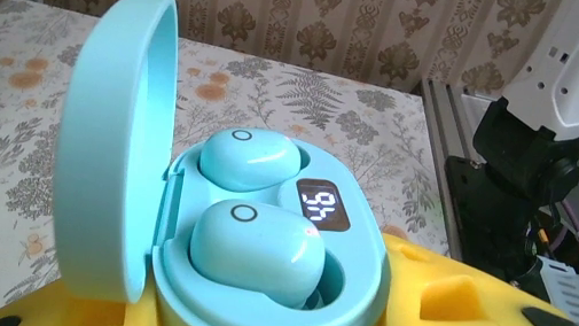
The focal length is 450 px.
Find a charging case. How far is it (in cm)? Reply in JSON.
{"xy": [125, 155], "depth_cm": 5.2}
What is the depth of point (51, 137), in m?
0.492
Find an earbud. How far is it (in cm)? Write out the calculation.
Pixel: (260, 247)
Opposite edges: (195, 227), (322, 270)
Span in pixels = sqrt((322 - 195)^2 + (270 - 227)^2) = 134 px
True span ≈ 2.0 cm
Distance from the camera = focal length * true span / span in pixels = 450 * 2.0 / 134 = 6.7 cm
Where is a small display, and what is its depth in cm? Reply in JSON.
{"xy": [321, 203], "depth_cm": 8.4}
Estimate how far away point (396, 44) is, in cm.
73.3
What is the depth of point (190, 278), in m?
0.065
